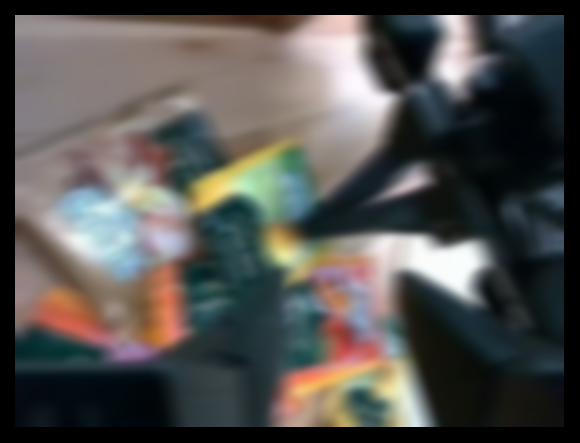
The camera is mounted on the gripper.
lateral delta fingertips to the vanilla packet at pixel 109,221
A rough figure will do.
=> left: 3 inches
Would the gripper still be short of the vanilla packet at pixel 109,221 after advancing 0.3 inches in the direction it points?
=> yes
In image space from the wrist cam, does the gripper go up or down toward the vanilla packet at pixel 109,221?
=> up
